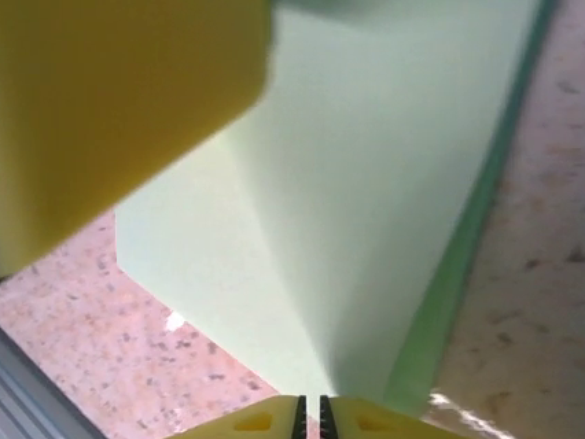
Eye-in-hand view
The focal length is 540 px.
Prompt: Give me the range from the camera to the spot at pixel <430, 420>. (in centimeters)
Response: Looks like 9.6 centimeters.

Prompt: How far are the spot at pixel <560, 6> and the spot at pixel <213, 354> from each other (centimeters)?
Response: Looks like 11.1 centimeters.

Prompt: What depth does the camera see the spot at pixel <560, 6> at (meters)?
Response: Its depth is about 0.061 meters.

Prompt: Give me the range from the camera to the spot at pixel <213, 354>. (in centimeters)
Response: The spot at pixel <213, 354> sits about 13.9 centimeters away.

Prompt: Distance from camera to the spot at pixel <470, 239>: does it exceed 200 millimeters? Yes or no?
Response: No

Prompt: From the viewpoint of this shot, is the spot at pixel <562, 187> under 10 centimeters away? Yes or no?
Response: Yes

